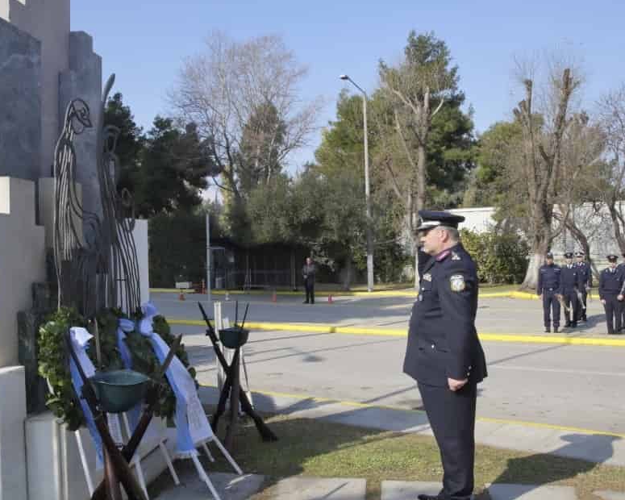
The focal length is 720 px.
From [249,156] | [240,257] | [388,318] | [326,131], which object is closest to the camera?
[388,318]

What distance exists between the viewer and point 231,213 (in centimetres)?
3321

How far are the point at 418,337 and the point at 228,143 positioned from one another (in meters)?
37.5

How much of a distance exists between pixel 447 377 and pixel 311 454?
2008 mm

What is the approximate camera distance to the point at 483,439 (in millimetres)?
6737

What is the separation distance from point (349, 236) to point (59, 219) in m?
26.1

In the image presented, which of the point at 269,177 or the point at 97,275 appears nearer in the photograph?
the point at 97,275

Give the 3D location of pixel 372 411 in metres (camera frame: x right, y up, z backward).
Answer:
(0.68, -1.80, -7.98)

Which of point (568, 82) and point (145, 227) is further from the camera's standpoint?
point (568, 82)

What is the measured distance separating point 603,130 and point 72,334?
103 feet

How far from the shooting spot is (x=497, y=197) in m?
43.8

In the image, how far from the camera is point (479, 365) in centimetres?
463

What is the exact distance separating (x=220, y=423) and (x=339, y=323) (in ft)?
35.8

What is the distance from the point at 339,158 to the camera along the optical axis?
1968 inches

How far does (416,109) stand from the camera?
1281 inches

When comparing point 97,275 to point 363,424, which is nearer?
point 97,275

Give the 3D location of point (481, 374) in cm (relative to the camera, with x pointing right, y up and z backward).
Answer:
(111, -81, -466)

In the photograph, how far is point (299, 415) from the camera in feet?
25.6

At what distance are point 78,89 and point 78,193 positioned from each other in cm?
135

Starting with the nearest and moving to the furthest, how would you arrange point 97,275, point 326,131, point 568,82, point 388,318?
point 97,275 → point 388,318 → point 568,82 → point 326,131

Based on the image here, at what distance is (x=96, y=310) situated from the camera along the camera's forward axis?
536 cm

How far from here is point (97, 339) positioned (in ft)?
15.1

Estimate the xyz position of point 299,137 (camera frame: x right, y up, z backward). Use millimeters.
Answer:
(-745, 6583, -42259)
